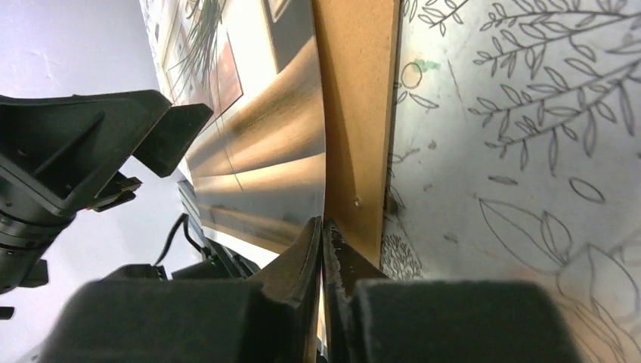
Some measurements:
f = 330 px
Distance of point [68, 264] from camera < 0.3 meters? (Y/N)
N
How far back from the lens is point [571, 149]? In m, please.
Close to 0.072 meters.
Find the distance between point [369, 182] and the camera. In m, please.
The camera is 0.131 meters from point [369, 182].
